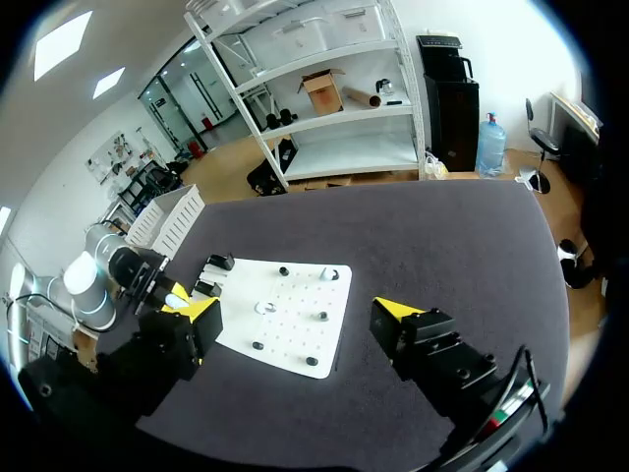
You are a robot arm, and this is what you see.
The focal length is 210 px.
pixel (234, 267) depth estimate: 37.0 cm
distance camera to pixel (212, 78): 279.6 cm
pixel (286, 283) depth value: 30.8 cm
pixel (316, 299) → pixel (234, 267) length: 17.8 cm
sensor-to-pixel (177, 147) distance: 392.4 cm
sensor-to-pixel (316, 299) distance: 27.3 cm
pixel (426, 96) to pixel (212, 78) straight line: 353.6 cm
